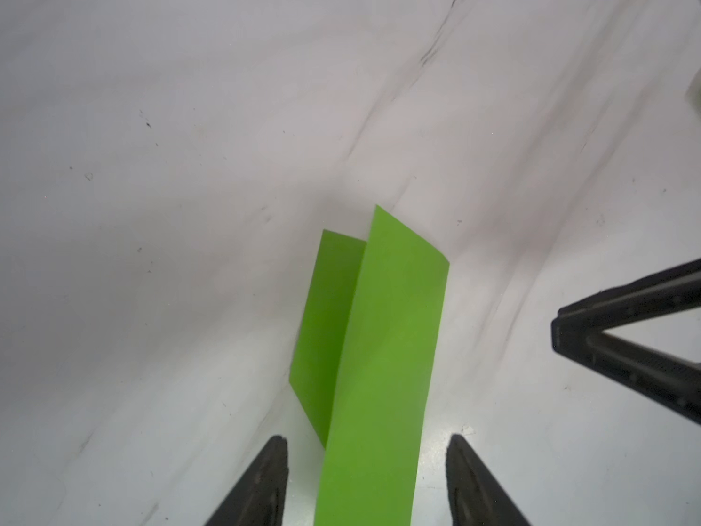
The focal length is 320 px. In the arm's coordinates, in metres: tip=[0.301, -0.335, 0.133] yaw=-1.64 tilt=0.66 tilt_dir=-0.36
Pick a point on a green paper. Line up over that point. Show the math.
Green paper: at (326, 312)
Spot straight below the gripper: (323, 388)
Offset right in the picture ≈ 0.002 m
Offset up in the picture ≈ 0.047 m
Picture right, in the arm's axes = (cos(yaw), sin(yaw)) = (cos(-1.64), sin(-1.64)) = (-0.069, -0.998)
Picture up, in the arm's axes = (-sin(yaw), cos(yaw)) = (0.998, -0.069)
Move = offset right · picture right + offset up · picture up = 0.002 · (-0.069, -0.998) + 0.047 · (0.998, -0.069) = (0.047, -0.005) m
New position = tip + move = (0.301, -0.335) + (0.047, -0.005) = (0.348, -0.340) m
Distance to move = √(0.047² + (-0.005)²) = 0.047 m
Lined up already (within 0.02 m)? 0.047 ≥ 0.02, so no
